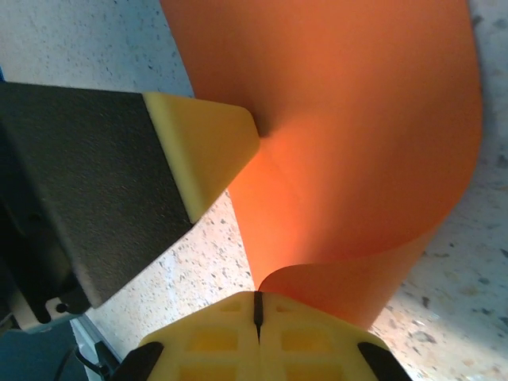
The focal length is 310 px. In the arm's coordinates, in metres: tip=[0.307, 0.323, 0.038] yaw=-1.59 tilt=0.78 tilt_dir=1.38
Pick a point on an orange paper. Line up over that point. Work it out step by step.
Orange paper: at (359, 89)
Spot straight below the gripper: (293, 285)
Error right in the image ≈ 0.011 m
Error up in the image ≈ 0.062 m
Image right, in the arm's axes = (cos(yaw), sin(yaw)) = (cos(-1.59), sin(-1.59)) = (-0.019, -1.000)
Image up, in the arm's axes = (-sin(yaw), cos(yaw)) = (1.000, -0.019)
Move = error right × image right + error up × image up = 0.011 × (-0.019, -1.000) + 0.062 × (1.000, -0.019) = (0.062, -0.012) m
Goal = tip + move = (0.307, 0.323) + (0.062, -0.012) = (0.369, 0.311) m
Distance to move = √(0.062² + (-0.012)²) = 0.063 m
Already lined up (within 0.02 m)? 0.063 ≥ 0.02, so no
